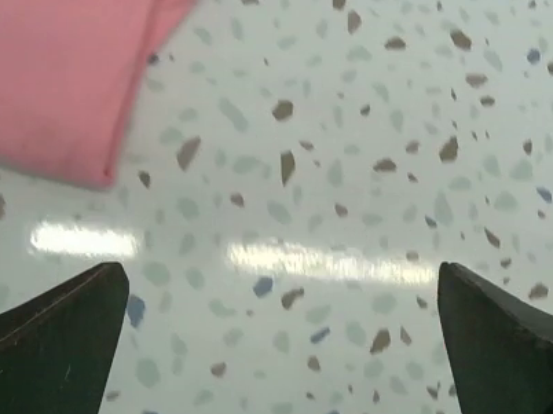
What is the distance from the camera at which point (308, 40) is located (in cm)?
42.8

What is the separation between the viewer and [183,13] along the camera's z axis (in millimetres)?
413

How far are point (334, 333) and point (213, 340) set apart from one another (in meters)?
0.09

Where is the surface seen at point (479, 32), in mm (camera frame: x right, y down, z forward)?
(178, -154, 455)

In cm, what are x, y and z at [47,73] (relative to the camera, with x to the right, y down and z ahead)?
(-15.3, -9.0, 36.4)

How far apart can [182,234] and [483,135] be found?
257 millimetres

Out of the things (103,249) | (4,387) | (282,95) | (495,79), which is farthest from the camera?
(495,79)

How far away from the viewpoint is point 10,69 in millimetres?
360

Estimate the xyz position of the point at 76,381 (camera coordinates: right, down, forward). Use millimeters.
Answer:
(-43, 38, 120)

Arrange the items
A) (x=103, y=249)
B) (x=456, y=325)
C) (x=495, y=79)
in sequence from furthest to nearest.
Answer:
1. (x=495, y=79)
2. (x=103, y=249)
3. (x=456, y=325)

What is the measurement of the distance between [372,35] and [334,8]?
1.48 inches

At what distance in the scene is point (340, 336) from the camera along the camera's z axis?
390mm

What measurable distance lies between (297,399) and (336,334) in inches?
2.04

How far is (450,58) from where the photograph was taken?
44.5cm

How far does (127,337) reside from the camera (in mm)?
368

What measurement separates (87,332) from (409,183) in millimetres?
332

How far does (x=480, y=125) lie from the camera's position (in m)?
0.44

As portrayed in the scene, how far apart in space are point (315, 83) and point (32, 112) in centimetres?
20.5

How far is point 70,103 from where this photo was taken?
0.36m

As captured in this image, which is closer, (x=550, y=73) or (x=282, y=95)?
(x=282, y=95)

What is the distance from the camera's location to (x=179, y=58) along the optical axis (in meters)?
0.41

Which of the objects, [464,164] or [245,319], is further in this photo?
[464,164]
